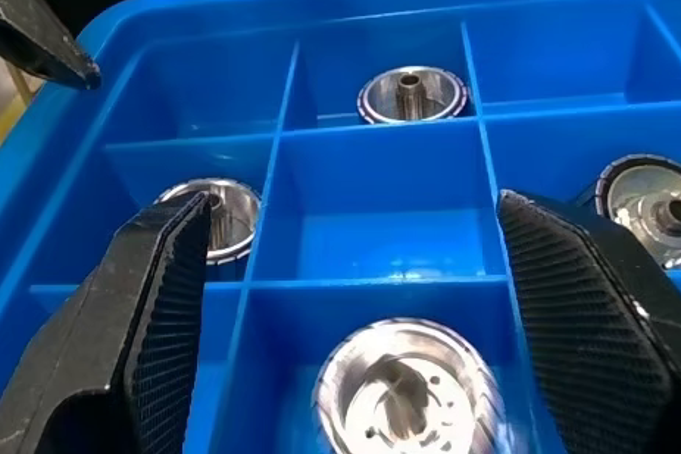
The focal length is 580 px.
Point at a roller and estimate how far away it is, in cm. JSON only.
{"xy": [405, 400], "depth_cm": 12.2}
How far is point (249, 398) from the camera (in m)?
0.129
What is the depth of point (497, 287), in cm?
12.2
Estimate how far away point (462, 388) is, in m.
0.121
